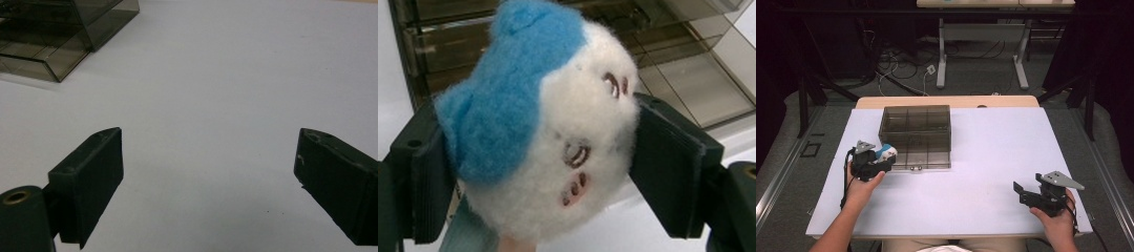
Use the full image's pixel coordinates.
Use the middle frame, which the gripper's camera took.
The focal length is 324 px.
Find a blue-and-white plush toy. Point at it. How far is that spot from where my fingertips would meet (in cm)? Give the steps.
Where the fingertips would meet: pixel (549, 118), depth ≈ 11.2 cm
Blue-and-white plush toy: pixel (543, 116), depth ≈ 6.9 cm
Ahead = object depth - fingertip depth = 6.9 - 11.2 = -4.3 cm
Right of the fingertips ≈ -0.5 cm
Down from the fingertips ≈ -0.1 cm
Total distance = √(ahead² + right² + down²) = √((-4.3)² + (-0.5)² + (-0.1)²) = 4.3 cm
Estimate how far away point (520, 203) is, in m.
0.075
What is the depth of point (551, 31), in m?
0.073
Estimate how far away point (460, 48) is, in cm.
15.3
